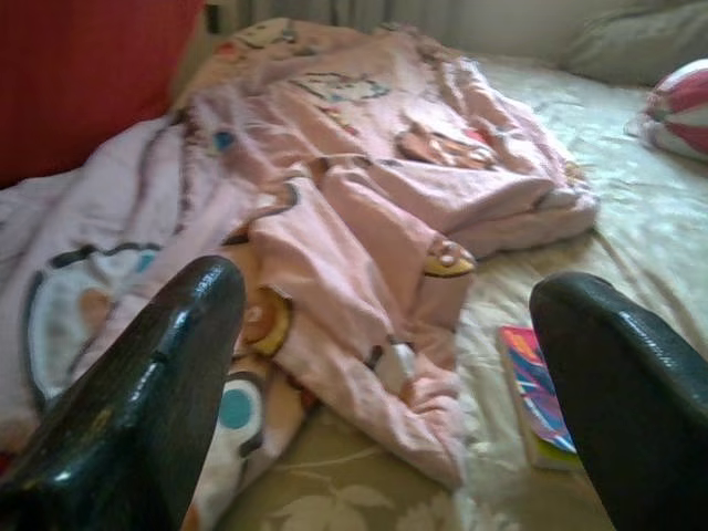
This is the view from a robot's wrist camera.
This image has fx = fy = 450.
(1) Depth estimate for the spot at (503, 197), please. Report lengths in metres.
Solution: 0.476
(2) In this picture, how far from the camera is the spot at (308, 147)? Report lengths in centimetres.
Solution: 56.2
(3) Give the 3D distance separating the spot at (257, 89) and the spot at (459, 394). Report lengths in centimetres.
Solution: 59.1
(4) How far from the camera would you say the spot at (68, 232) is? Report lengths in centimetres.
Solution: 32.8
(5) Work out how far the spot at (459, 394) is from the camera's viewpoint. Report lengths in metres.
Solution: 0.348
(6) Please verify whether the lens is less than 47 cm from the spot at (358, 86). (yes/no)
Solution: no
